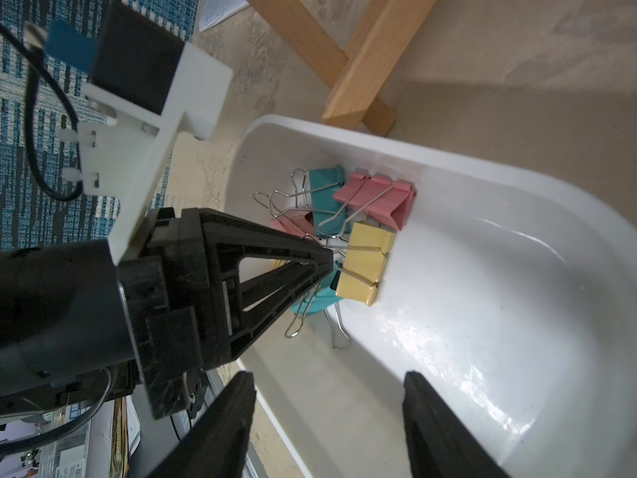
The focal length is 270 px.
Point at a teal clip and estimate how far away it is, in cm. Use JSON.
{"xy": [325, 180], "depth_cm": 20.9}
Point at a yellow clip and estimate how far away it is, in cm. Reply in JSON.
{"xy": [365, 263], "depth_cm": 18.5}
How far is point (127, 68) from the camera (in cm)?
10.6
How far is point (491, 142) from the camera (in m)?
0.147
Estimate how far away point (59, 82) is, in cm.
46.3
